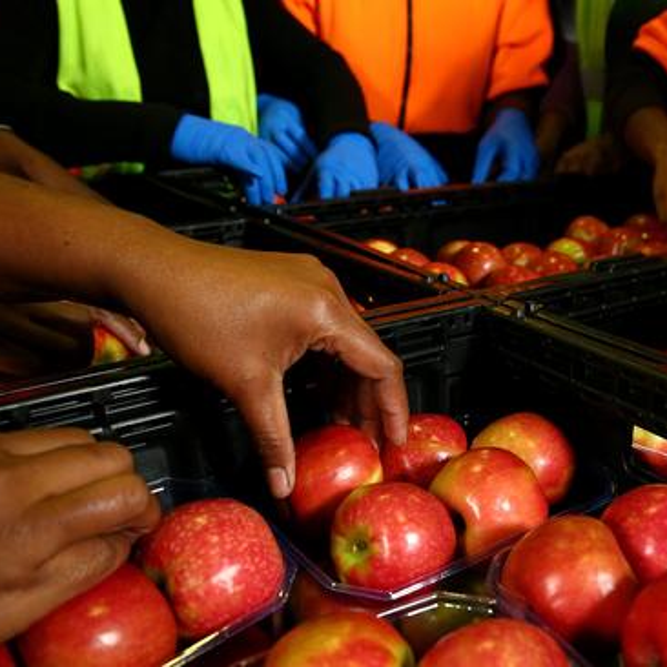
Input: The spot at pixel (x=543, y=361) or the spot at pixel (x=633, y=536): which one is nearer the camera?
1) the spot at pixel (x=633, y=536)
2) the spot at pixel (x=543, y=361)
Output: 1
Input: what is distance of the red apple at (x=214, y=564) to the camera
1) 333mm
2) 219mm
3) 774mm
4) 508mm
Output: 4
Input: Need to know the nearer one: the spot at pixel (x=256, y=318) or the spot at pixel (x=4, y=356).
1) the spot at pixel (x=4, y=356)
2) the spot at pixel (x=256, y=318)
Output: 2
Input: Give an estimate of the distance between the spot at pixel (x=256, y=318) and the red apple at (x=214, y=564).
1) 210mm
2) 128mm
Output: 2
